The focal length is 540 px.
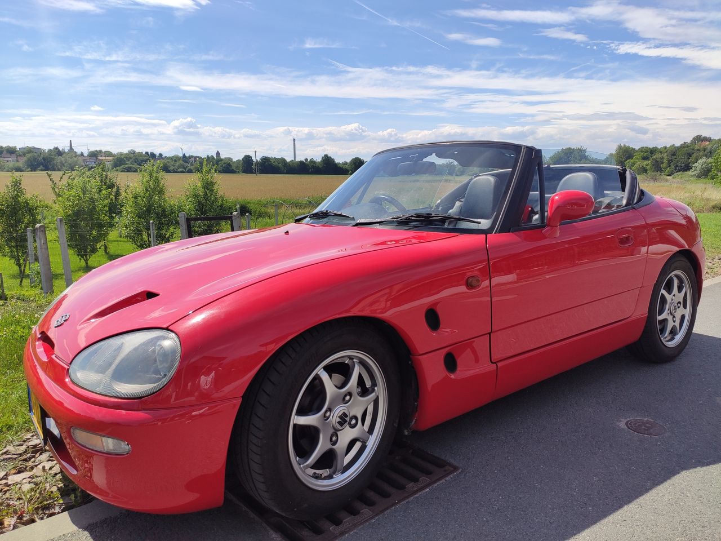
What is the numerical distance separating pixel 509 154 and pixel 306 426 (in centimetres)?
192

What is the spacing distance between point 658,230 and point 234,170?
6700 centimetres

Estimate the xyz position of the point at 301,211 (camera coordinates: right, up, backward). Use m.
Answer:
(-2.63, 2.63, -24.05)

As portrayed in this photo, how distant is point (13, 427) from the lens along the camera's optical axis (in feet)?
9.82

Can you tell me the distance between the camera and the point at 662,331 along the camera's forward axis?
13.0 ft

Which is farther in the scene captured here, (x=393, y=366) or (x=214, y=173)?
(x=214, y=173)

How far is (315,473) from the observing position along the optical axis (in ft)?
7.19

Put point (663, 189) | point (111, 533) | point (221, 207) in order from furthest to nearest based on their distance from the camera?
point (221, 207) > point (663, 189) > point (111, 533)

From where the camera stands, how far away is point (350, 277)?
7.15ft

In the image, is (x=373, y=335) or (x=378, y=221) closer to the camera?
(x=373, y=335)

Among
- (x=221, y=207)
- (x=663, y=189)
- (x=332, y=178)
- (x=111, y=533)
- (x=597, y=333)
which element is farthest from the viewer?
(x=332, y=178)

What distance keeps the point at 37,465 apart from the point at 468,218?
2.49 meters

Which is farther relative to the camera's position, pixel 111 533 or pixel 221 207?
pixel 221 207

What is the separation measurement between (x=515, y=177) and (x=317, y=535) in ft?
6.75

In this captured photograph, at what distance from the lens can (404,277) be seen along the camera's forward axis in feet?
7.55

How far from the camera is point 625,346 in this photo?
4.00m

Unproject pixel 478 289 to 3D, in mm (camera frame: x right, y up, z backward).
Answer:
(552, -88, -2537)

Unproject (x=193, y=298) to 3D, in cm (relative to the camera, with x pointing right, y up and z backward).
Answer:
(-62, -10, -203)

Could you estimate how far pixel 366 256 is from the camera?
93.2 inches

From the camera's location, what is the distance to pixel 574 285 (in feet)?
9.82

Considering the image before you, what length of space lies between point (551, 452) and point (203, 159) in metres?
28.2

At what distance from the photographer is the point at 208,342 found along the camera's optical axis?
5.98 ft

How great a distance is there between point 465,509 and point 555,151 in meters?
2.37
